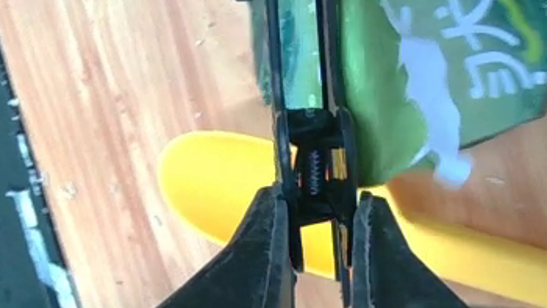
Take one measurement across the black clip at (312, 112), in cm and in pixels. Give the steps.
Real size ~ 1.5 cm
Opposite edges: (273, 115), (348, 110)
Apparent size = sqrt((348 - 273)**2 + (115 - 110)**2) = 75 px
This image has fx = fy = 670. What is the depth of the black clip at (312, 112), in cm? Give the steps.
Depth = focal length * real size / apparent size = 670 * 1.5 / 75 = 13.4 cm
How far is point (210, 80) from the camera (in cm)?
37.6
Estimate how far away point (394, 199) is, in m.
0.341
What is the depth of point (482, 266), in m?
0.301
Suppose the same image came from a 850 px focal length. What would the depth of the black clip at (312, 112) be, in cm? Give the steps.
Depth = focal length * real size / apparent size = 850 * 1.5 / 75 = 17.0 cm
